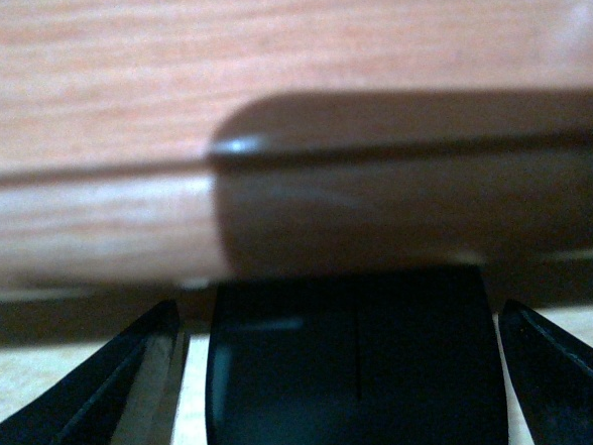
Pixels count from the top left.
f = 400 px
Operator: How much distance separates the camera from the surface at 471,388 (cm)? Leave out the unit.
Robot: 8
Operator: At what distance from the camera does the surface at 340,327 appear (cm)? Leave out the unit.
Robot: 9
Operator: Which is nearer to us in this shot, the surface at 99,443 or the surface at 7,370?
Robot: surface at 99,443
